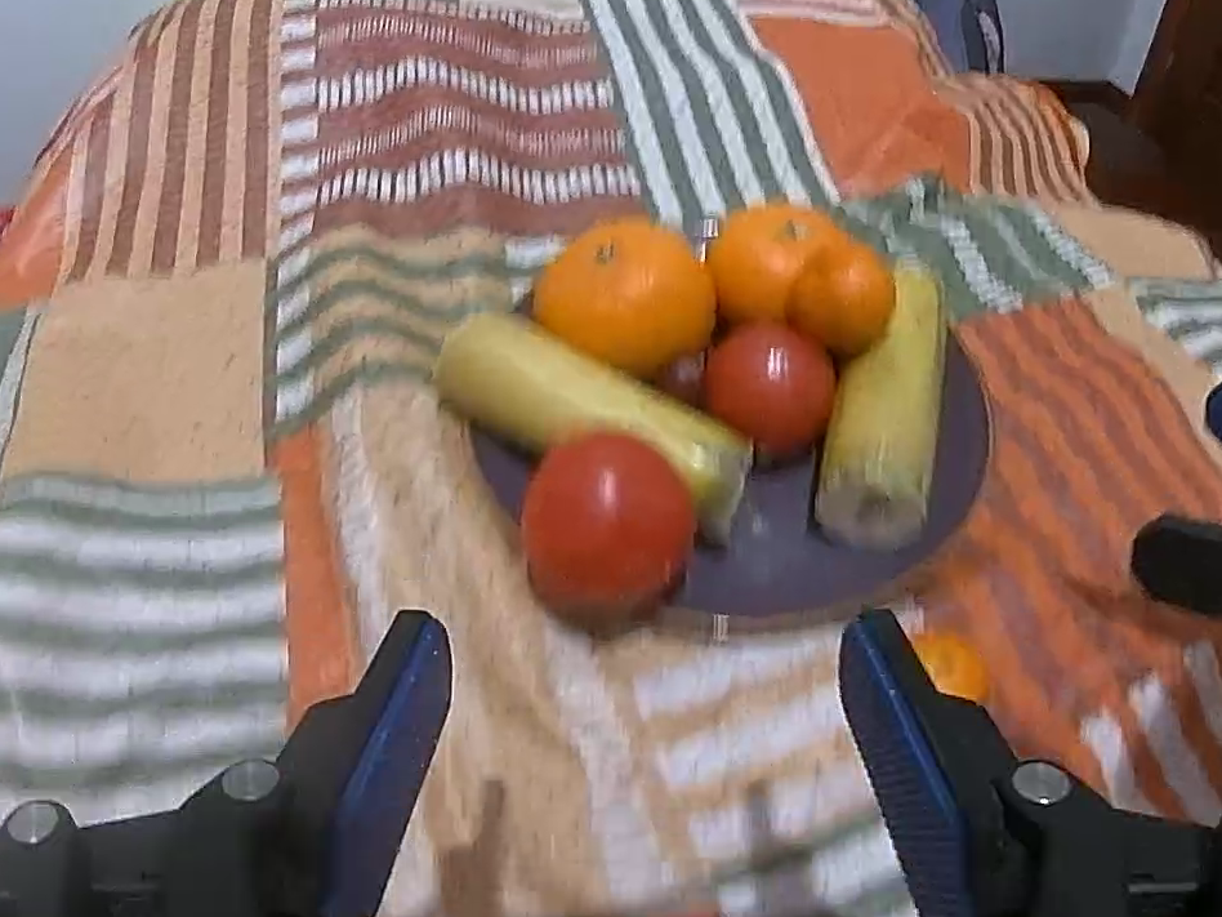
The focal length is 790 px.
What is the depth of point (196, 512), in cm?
25.6
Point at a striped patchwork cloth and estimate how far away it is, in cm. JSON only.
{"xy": [164, 472], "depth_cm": 26.1}
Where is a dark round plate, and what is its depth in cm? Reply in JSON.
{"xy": [779, 571], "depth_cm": 24.7}
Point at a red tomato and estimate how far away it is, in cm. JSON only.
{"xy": [607, 519], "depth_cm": 20.1}
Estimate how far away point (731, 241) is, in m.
0.295
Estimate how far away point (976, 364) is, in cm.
30.6
